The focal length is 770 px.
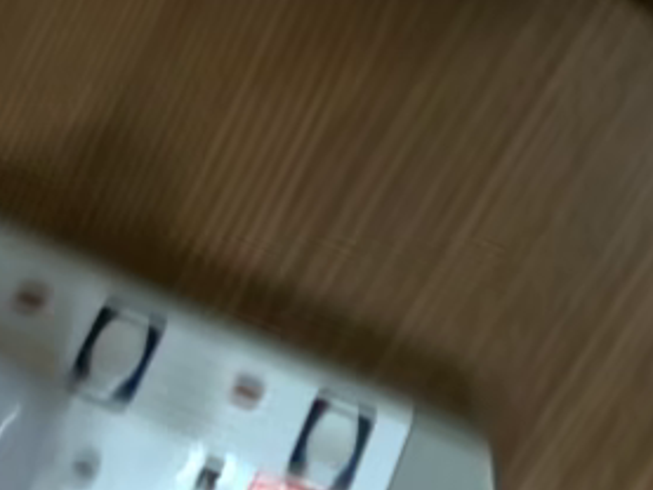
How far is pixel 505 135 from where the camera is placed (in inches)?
7.59

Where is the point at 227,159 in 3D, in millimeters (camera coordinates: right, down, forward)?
(-25, -22, 193)

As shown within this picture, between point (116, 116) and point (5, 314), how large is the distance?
0.054 m

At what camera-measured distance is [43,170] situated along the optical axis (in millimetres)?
194

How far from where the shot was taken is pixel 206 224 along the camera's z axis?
0.196 m

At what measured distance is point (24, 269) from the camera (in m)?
0.180

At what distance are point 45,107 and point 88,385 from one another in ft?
0.228

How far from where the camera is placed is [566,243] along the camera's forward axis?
0.645 feet

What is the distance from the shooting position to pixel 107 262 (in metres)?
0.197

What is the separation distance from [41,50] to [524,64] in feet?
0.396

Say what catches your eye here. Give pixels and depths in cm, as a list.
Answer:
- strip [76, 420]: 17.7 cm

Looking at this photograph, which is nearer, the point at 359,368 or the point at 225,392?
the point at 225,392

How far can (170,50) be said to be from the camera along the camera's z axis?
7.45 inches

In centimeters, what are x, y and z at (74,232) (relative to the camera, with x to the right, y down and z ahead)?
(-6.4, -0.4, 19.6)

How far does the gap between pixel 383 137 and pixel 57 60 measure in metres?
0.083

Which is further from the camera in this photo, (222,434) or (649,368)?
(649,368)

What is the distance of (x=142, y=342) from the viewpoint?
0.180 m
